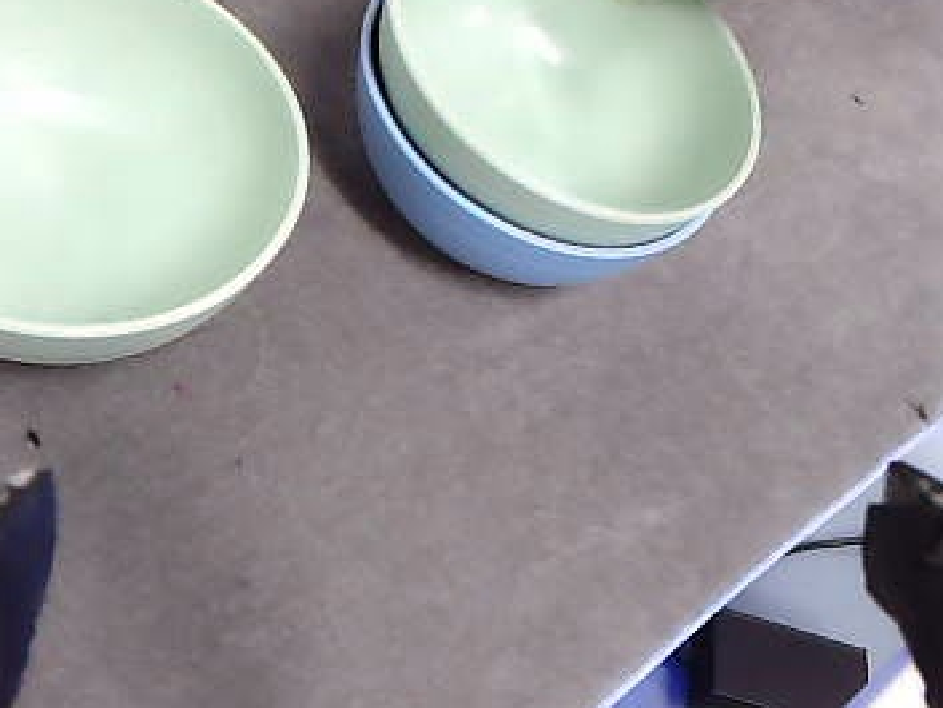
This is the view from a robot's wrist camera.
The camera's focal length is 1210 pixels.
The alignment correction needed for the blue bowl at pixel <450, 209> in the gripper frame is 0.6cm to the left and 4.6cm down.
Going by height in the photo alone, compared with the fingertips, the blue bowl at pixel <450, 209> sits higher.
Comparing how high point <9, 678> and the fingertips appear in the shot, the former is lower.
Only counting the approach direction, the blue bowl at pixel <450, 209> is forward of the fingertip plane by 24.8cm.
